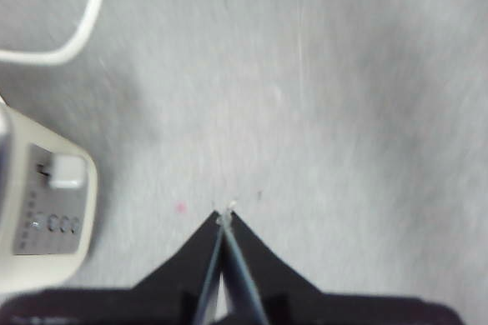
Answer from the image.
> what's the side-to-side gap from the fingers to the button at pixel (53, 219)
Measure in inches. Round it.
left by 6
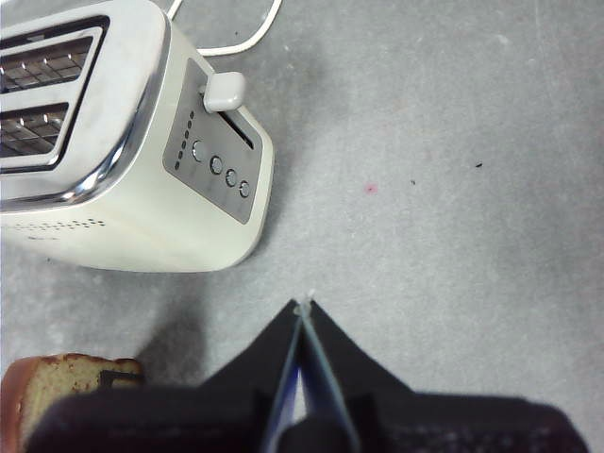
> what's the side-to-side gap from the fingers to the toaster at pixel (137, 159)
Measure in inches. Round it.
left by 4
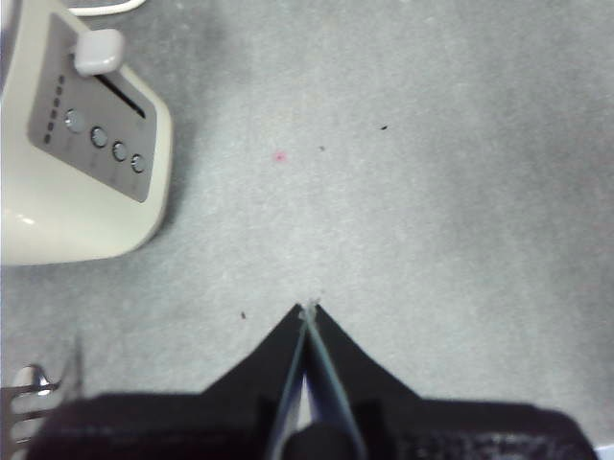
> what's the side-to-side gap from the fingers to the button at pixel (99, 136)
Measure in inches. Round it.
left by 5
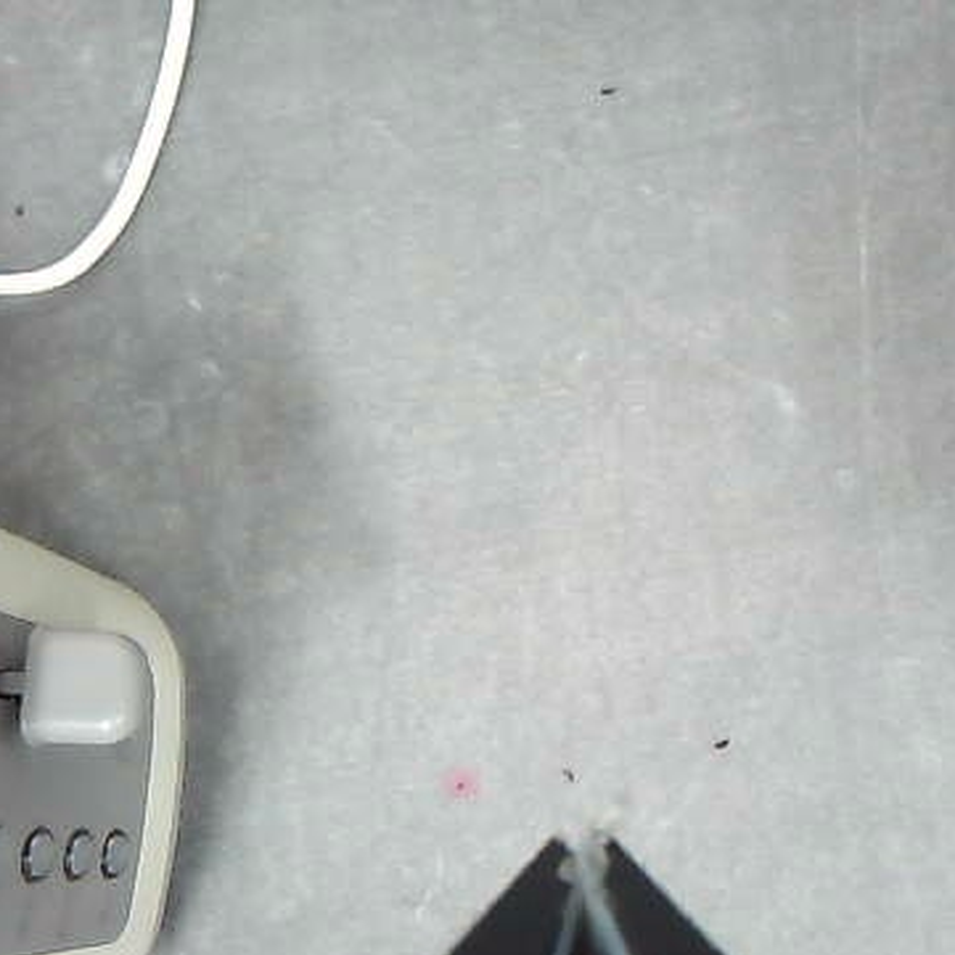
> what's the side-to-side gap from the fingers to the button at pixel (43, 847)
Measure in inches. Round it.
left by 5
